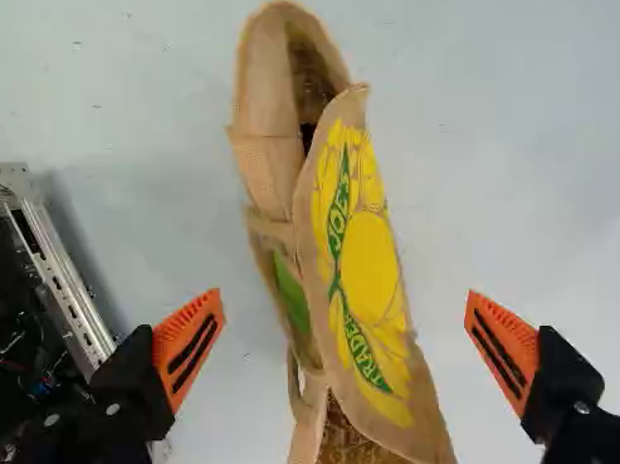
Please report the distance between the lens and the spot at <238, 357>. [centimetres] 60.9 cm.
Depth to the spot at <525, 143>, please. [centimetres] 49.4 cm.
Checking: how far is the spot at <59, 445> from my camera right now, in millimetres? 102 mm.
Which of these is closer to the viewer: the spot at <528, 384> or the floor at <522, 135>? The spot at <528, 384>.
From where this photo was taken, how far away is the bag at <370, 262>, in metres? 0.432 m.
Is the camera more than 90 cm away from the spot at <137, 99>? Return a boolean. False
